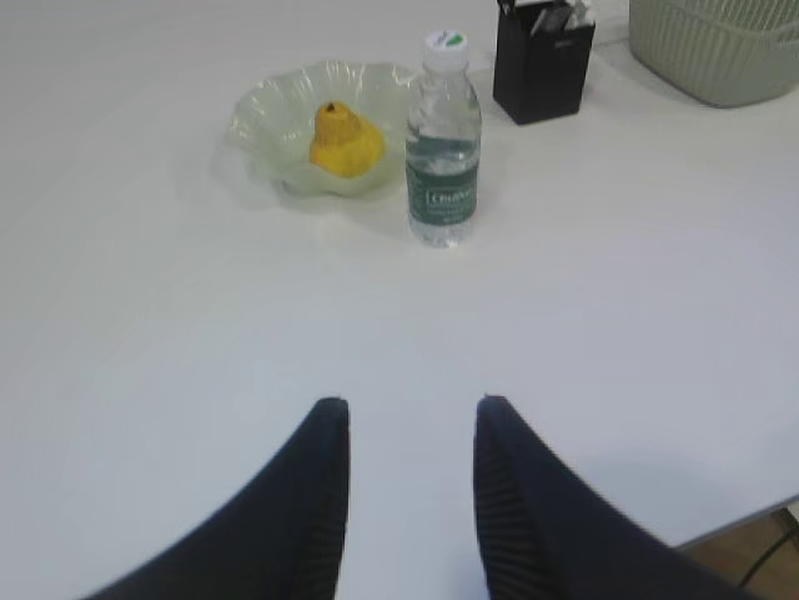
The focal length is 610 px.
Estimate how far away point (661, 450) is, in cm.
39.5
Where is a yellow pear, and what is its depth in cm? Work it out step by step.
Position in the image: (347, 146)
Edge pixels: (315, 125), (374, 163)
Apparent size = √((374 − 315)² + (163 − 125)²) = 70 px
Real size ≈ 6.6 cm
Distance = focal length × real size / apparent size = 610 × 6.6 / 70 = 57.5 cm
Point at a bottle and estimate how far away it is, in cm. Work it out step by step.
Position in the image: (445, 121)
Edge pixels: (437, 246), (449, 30)
Apparent size = √((449 − 437)² + (246 − 30)²) = 216 px
Real size ≈ 17.6 cm
Distance = focal length × real size / apparent size = 610 × 17.6 / 216 = 49.7 cm
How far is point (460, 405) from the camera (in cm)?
42.4
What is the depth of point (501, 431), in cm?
10.1
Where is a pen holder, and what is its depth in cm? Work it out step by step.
Position in the image: (539, 68)
Edge pixels: (496, 60), (586, 67)
Apparent size = √((586 − 496)² + (67 − 60)²) = 90 px
Real size ≈ 9.6 cm
Distance = focal length × real size / apparent size = 610 × 9.6 / 90 = 65.1 cm
